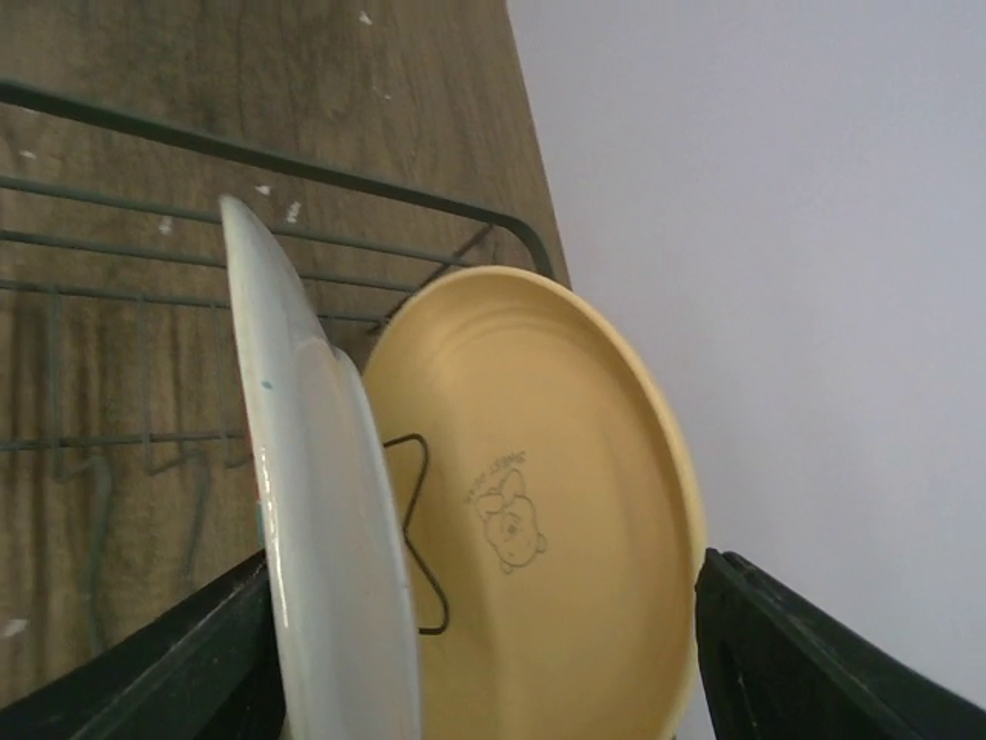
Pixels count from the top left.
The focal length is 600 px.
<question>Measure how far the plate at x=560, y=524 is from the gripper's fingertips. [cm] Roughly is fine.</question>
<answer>My estimate: 14 cm.</answer>
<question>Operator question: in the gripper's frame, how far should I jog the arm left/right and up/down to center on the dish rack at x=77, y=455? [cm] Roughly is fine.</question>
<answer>It's 17 cm left and 6 cm down.</answer>
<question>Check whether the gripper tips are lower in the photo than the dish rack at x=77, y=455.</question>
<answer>Yes.</answer>
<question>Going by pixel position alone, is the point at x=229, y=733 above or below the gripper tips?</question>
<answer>In the image, the point at x=229, y=733 is below the gripper tips.</answer>
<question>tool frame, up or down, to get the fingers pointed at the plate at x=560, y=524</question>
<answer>You'd move down.</answer>
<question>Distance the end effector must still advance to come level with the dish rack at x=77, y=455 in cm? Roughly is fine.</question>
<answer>Looks like 13 cm.</answer>
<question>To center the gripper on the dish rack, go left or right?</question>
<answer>Going by the photo, left.</answer>
